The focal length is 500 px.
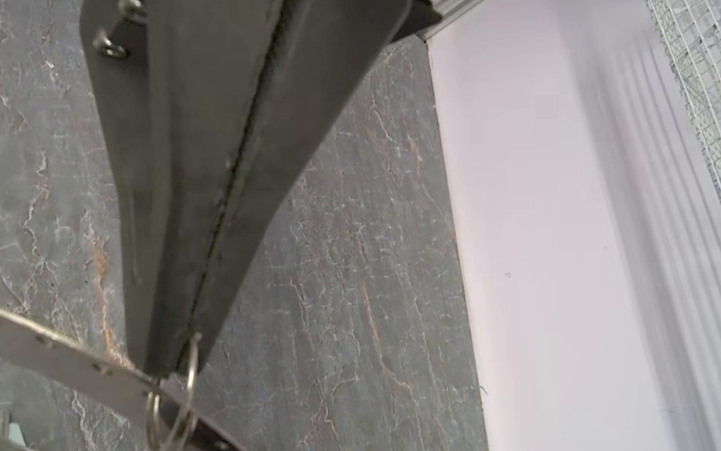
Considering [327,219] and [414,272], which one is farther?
[414,272]

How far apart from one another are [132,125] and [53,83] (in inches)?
10.40

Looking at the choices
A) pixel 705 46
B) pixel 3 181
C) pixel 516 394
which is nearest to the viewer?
pixel 3 181

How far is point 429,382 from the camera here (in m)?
0.537

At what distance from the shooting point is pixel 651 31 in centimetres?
64.6

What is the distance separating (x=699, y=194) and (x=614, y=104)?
131 millimetres

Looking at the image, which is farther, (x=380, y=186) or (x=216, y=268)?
(x=380, y=186)

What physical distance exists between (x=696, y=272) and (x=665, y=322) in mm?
52

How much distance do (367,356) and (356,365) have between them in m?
0.021

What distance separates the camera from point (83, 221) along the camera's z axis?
29.3 centimetres

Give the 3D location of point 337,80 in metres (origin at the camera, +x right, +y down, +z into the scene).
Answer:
(-0.005, -0.023, 0.087)

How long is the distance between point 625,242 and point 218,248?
59.5cm

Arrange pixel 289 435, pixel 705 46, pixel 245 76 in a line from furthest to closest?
pixel 705 46 > pixel 289 435 > pixel 245 76

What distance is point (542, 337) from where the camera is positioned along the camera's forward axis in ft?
2.038

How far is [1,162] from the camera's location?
0.263 metres

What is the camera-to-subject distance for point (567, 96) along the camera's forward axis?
0.683 m

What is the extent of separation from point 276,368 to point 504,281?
36.8 cm

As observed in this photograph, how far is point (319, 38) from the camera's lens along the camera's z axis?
0.083 meters

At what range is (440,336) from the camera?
1.903 feet

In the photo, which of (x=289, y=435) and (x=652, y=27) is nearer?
(x=289, y=435)

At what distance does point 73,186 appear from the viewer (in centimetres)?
29.4

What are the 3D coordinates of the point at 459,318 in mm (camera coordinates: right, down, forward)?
(109, 103, 620)

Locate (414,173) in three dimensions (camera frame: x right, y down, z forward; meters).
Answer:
(0.061, -0.060, 0.654)
